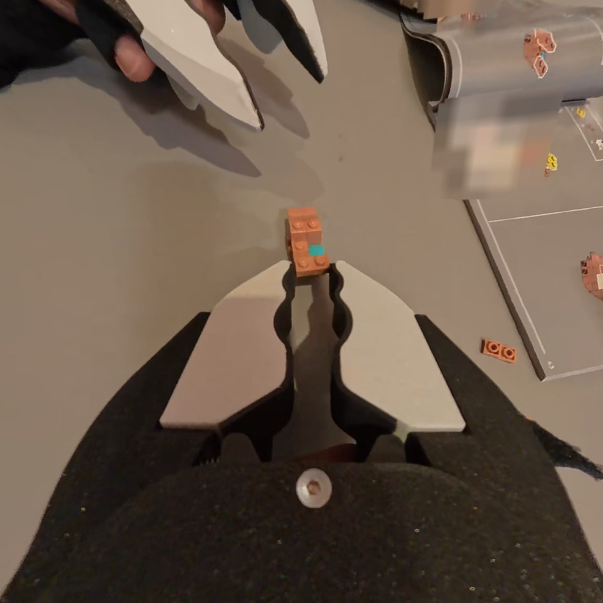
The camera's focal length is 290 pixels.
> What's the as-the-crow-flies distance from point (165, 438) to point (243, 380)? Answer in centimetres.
2.0 centimetres
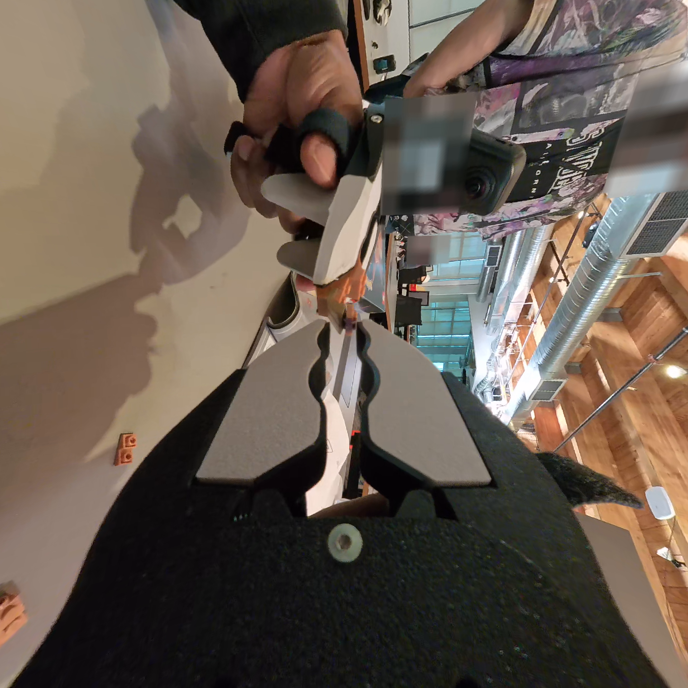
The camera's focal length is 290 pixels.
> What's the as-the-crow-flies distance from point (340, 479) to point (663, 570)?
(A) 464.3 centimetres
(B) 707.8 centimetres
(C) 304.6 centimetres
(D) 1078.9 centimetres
A
